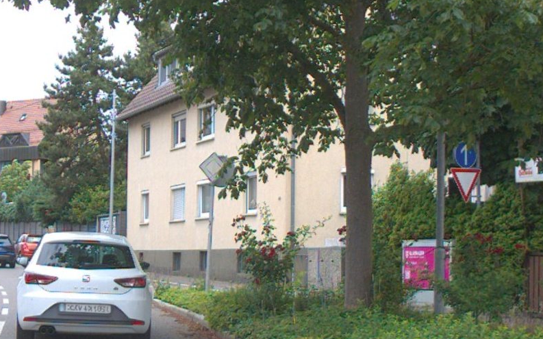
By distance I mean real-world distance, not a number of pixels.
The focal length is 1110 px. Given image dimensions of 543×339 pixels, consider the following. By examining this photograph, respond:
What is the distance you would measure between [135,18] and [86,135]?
149 ft

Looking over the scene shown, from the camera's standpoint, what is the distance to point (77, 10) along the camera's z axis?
13.4 meters

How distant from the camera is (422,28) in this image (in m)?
10.2

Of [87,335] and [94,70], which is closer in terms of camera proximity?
[87,335]

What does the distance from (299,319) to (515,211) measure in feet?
39.6

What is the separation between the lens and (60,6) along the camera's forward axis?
1358 cm

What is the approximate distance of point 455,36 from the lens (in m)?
10.7

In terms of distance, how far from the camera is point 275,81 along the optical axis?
49.3 ft

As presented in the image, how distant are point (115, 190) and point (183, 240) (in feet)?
45.4

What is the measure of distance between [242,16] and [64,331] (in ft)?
14.0

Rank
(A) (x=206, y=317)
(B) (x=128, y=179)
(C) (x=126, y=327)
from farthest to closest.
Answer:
(B) (x=128, y=179)
(A) (x=206, y=317)
(C) (x=126, y=327)

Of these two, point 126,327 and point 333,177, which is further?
point 333,177

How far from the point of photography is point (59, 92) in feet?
189

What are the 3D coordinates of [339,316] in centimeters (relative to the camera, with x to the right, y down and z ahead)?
(82, 170, 1355)

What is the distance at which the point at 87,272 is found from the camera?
13.1 meters

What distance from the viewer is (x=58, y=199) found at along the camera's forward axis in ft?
197

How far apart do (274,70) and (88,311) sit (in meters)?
4.31

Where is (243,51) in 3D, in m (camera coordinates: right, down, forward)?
(-0.40, -1.57, 15.67)

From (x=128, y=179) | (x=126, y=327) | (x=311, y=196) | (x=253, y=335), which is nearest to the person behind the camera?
(x=126, y=327)

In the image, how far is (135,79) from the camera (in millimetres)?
58348

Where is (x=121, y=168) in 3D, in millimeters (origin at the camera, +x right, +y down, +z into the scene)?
(-7830, -37, 57580)

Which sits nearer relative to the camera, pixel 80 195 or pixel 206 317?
pixel 206 317

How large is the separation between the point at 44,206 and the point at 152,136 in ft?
45.8
